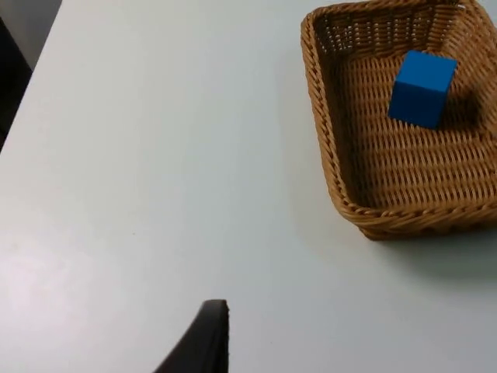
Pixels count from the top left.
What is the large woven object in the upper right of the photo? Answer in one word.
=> Basket
Find the depth of the basket at (320, 116). Report lengths in centimeters. Leave out the unit.
=> 44.5
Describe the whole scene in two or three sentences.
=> A brown wicker basket with a blue cube inside it sits at the upper right of a pale, mostly empty tabletop. A dark gripper part pokes in at the bottom edge of the photo.
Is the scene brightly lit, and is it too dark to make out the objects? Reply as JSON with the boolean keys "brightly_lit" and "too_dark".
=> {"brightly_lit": true, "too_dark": false}
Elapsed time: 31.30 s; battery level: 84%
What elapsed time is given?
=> The elapsed time is 31.30 s.
